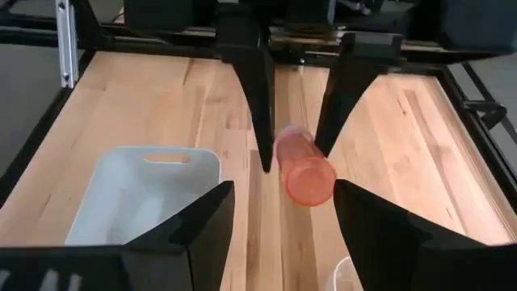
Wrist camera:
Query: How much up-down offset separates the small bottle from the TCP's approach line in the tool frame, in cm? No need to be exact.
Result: 1 centimetre up
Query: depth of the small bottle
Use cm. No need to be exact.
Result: 11 centimetres
